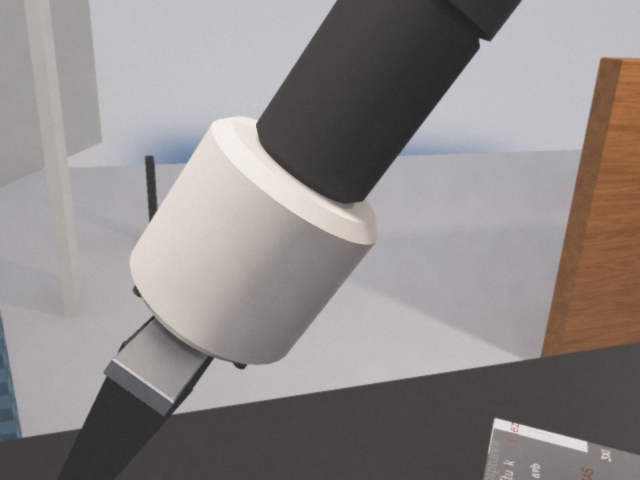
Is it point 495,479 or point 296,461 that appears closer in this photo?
point 495,479

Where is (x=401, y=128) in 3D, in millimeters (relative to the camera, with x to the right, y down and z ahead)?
(23, -31, 166)

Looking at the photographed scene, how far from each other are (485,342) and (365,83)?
218.0cm

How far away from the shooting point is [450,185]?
420.8 cm

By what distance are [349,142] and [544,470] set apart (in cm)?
35.8

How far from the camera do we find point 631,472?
1.401 ft

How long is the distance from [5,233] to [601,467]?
3170 mm

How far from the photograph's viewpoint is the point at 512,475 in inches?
16.52

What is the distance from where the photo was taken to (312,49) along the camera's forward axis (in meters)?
0.165

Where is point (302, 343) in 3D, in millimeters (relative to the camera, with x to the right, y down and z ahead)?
(-63, 373, 2152)

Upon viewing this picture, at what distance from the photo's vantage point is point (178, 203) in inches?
6.85

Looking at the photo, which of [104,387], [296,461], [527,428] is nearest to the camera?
[104,387]

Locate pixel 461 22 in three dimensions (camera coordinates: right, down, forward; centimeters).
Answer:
(3.6, -5.6, 15.4)

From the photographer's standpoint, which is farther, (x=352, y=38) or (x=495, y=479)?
(x=495, y=479)

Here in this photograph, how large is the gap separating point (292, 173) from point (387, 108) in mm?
32

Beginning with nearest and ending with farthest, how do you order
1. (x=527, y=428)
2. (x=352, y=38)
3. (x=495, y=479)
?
(x=352, y=38) < (x=495, y=479) < (x=527, y=428)

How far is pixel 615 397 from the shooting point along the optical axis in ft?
2.102

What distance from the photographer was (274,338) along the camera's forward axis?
181mm

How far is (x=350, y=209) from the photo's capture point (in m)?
0.179

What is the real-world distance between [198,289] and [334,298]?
7.680 feet

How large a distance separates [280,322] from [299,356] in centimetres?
193.3

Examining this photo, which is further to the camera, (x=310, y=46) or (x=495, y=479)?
(x=495, y=479)

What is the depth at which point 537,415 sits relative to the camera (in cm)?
60.6
